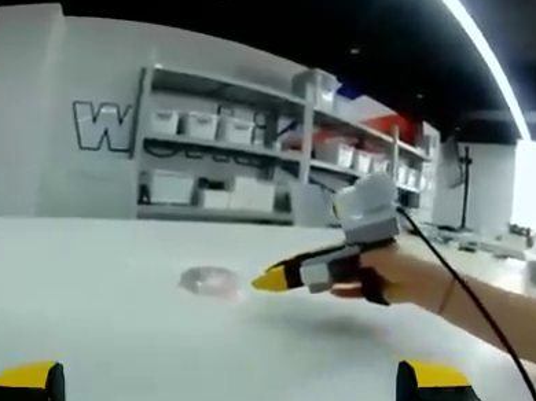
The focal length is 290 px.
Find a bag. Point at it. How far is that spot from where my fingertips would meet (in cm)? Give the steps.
Where the fingertips would meet: pixel (224, 352), depth: about 12.4 cm
Bag: pixel (208, 280), depth: about 42.4 cm
Forward = object depth - fingertip depth = 42.4 - 12.4 = 30.0 cm
Right of the fingertips: about -2.9 cm
Down from the fingertips: about 1.0 cm
Distance = sqrt(forward^2 + right^2 + down^2) = sqrt(30.0^2 + (-2.9)^2 + 1.0^2) = 30.2 cm
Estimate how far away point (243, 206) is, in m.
2.629
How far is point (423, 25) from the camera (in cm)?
191.5
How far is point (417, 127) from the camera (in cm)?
428.1
